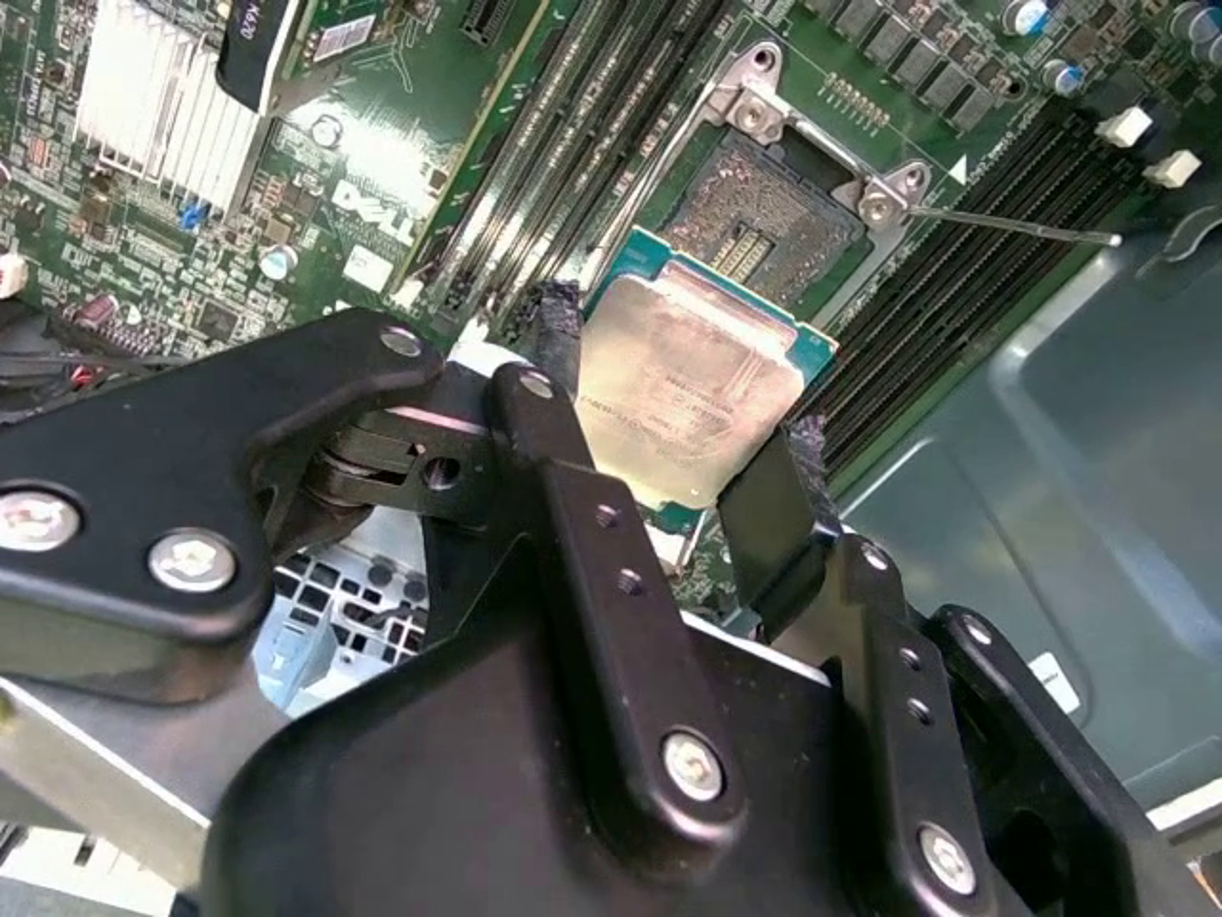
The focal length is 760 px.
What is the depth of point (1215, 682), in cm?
14.9
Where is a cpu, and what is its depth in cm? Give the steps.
Position in the image: (711, 362)
Opposite edges: (581, 329), (762, 443)
Span in the image = √((762 − 581)² + (443 − 329)²) = 214 px
True span ≈ 4.2 cm
Distance from the camera = focal length × true span ÷ span in the image = 760 × 4.2 ÷ 214 = 14.9 cm
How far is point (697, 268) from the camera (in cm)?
13.8
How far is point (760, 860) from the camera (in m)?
0.065
